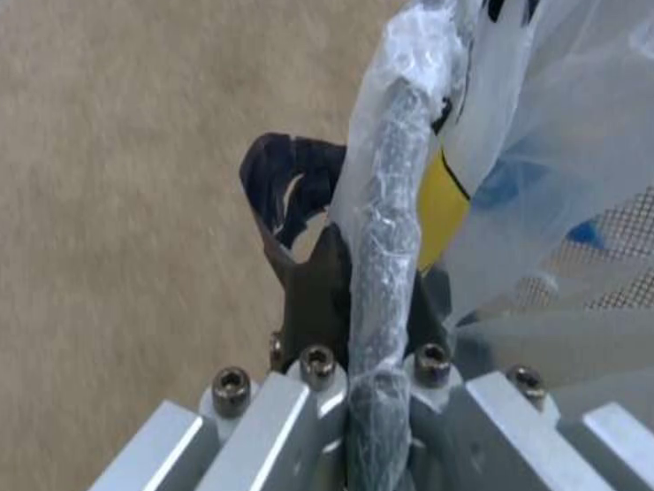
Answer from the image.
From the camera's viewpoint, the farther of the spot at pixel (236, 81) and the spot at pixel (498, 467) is the spot at pixel (236, 81).
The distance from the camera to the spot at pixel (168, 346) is 15.9 inches.
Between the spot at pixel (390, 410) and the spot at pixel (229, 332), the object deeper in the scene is the spot at pixel (229, 332).
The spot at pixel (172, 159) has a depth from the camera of 18.4 inches.
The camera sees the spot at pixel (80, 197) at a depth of 17.2 inches.
